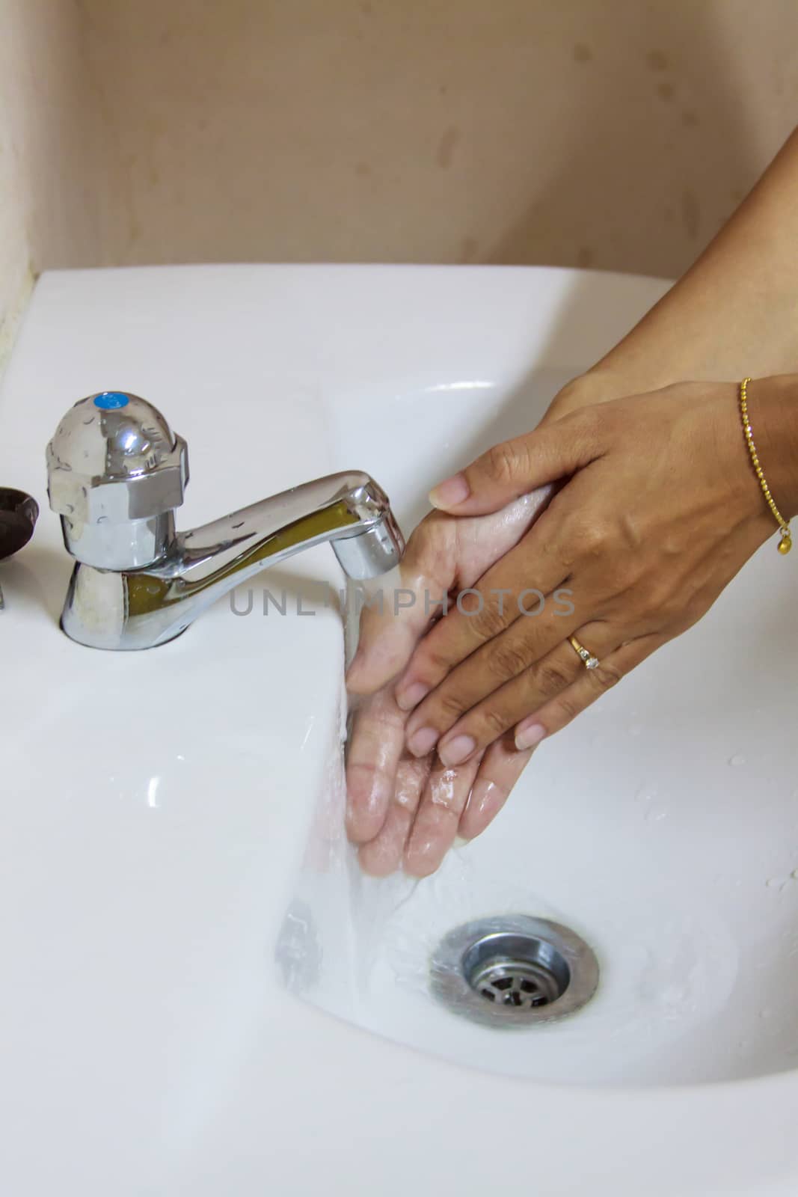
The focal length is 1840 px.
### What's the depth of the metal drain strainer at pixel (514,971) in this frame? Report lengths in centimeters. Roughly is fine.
It's roughly 72 centimeters from the lens.

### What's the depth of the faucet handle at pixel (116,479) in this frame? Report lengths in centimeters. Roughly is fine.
It's roughly 58 centimeters from the lens.

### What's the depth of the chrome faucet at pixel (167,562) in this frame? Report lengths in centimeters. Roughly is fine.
It's roughly 61 centimeters from the lens.

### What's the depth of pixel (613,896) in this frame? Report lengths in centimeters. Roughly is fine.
It's roughly 74 centimeters from the lens.

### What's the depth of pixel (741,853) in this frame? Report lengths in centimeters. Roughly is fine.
It's roughly 74 centimeters from the lens.

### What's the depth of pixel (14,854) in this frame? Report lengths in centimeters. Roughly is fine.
It's roughly 55 centimeters from the lens.

